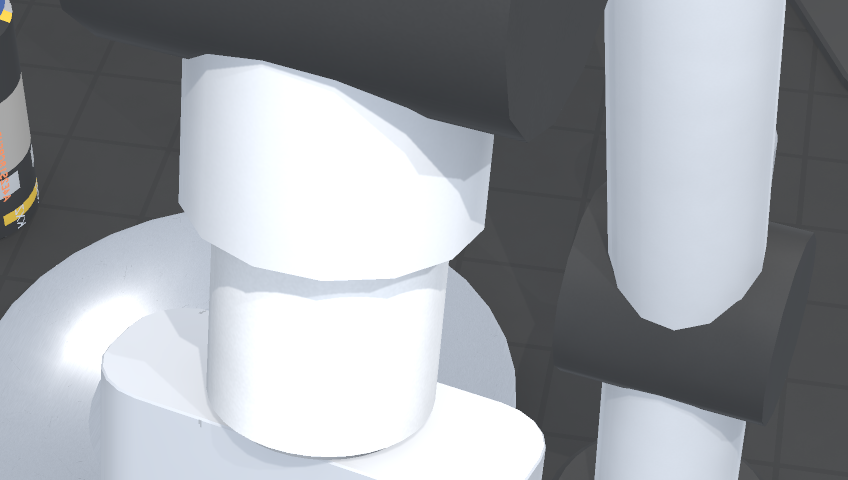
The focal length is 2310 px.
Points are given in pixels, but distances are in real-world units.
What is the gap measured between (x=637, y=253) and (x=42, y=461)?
0.347 meters

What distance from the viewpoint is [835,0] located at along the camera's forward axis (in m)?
1.358

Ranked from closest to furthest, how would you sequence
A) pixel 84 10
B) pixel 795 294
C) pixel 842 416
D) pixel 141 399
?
1. pixel 84 10
2. pixel 141 399
3. pixel 795 294
4. pixel 842 416

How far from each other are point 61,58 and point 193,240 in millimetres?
196

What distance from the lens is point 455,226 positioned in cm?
44.5

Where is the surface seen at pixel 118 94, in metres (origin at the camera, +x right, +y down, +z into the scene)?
(-0.173, -0.082, 1.307)

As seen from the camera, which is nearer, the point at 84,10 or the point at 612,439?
the point at 84,10

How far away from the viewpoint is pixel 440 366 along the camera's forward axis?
113.3cm

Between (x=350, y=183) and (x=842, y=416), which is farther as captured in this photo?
(x=842, y=416)

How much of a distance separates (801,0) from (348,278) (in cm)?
96.0

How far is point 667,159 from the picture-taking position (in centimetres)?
82.2

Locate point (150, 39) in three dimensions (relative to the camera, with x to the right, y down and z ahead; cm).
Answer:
(-5.1, -3.7, 43.0)

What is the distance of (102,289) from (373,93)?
0.768 m

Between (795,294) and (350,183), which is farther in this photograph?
(795,294)

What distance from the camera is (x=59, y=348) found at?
114.0cm

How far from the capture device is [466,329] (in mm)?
1143

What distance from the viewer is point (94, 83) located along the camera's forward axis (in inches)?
51.73

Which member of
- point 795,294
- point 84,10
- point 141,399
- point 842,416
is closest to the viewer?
point 84,10

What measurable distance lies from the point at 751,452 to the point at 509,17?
74.7cm

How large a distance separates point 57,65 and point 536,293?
0.328m

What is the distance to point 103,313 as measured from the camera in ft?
3.808

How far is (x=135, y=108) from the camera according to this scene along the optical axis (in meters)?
1.297

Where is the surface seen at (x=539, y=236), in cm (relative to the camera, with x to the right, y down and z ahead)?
(6.1, -0.2, 122.0)
